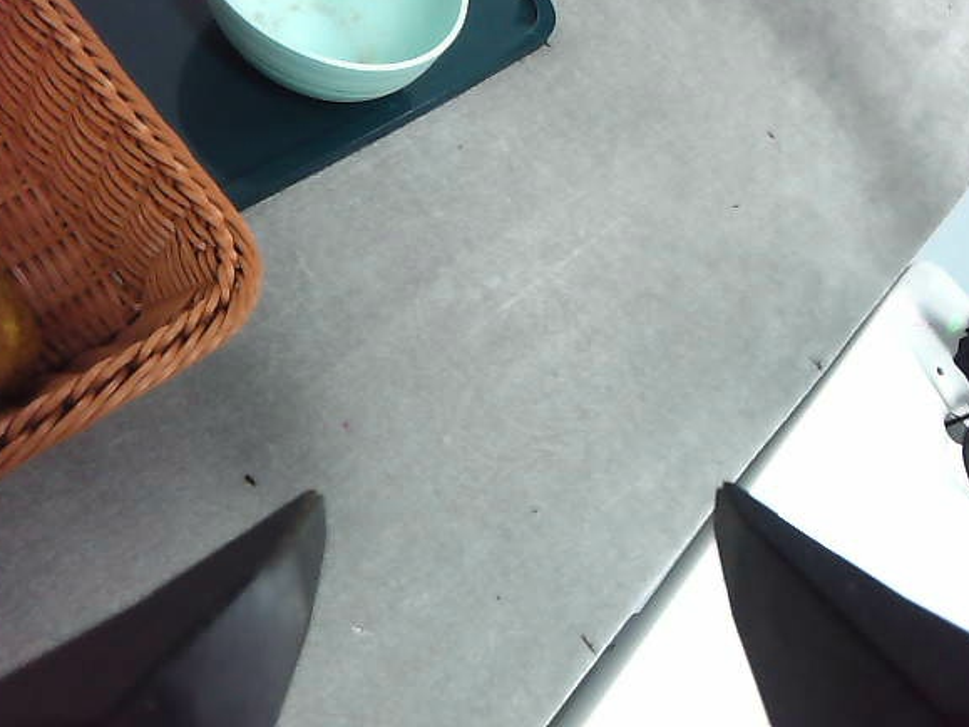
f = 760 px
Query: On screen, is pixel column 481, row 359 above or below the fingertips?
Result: above
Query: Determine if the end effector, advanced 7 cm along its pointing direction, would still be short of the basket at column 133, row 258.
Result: yes
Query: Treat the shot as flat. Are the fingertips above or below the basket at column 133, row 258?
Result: below
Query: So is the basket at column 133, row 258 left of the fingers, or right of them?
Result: left
